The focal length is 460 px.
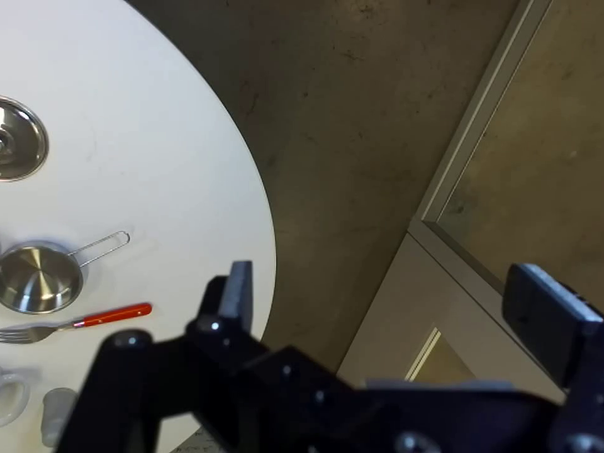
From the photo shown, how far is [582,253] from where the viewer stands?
1741mm

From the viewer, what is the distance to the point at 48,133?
0.47m

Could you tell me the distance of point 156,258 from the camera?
1.842ft

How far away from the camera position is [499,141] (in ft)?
4.63

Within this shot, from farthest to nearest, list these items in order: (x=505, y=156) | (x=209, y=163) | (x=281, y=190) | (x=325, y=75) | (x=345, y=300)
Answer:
1. (x=345, y=300)
2. (x=505, y=156)
3. (x=281, y=190)
4. (x=325, y=75)
5. (x=209, y=163)

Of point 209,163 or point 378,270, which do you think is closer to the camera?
point 209,163

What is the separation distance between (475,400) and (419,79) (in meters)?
1.28

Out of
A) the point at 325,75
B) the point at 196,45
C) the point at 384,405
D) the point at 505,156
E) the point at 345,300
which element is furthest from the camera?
the point at 345,300

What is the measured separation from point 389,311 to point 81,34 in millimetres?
1237

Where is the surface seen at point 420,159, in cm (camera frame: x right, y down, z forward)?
(35.2, -20.0, 138.3)

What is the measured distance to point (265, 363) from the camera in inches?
3.69

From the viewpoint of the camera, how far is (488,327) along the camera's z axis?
3.613 ft

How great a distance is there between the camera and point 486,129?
1.36 metres

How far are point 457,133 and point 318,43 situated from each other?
496 millimetres

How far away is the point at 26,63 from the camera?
436 millimetres

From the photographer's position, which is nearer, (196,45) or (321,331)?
(196,45)

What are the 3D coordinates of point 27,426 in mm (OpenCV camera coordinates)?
(-388, 283, 645)

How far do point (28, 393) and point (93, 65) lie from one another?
43.0cm

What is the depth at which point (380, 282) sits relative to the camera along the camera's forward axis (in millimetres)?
1570

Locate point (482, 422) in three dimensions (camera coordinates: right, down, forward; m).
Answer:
(0.034, 0.037, 0.088)

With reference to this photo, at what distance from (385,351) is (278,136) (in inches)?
29.66

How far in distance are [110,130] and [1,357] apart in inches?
13.70
